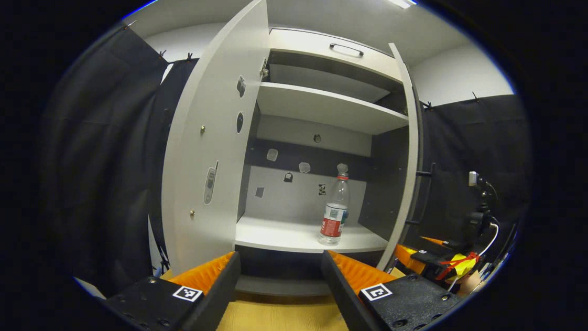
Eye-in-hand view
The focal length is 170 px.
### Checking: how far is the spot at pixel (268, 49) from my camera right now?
About 0.346 metres.

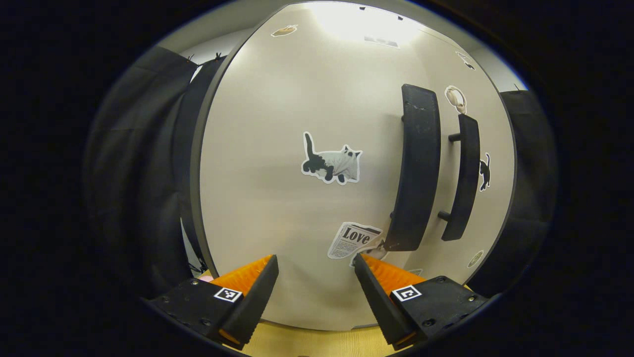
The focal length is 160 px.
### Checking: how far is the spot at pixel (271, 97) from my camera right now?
About 0.132 metres.

